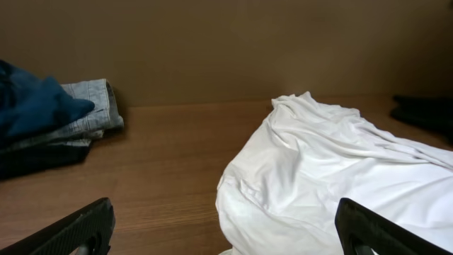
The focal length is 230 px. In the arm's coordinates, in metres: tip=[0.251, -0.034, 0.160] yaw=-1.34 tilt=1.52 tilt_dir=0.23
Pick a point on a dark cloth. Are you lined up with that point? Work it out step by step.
Dark cloth: pixel (38, 108)
Going straight down, the gripper lands: below the picture
Gap right in the picture ≈ -0.302 m
Gap up in the picture ≈ 0.268 m
Picture right, in the arm's axes = (cos(yaw), sin(yaw)) = (cos(-1.34), sin(-1.34)) = (0.229, -0.973)
Picture up, in the arm's axes = (-sin(yaw), cos(yaw)) = (0.973, 0.229)
Move = gap right * picture right + gap up * picture up = -0.302 * (0.229, -0.973) + 0.268 * (0.973, 0.229) = (0.192, 0.355) m
Target = tip + move = (0.251, -0.034) + (0.192, 0.355) = (0.443, 0.321) m
Distance to move = sqrt(0.192^2 + 0.355^2) = 0.404 m
Lined up (within 0.02 m)? 0.404 >= 0.02, so no
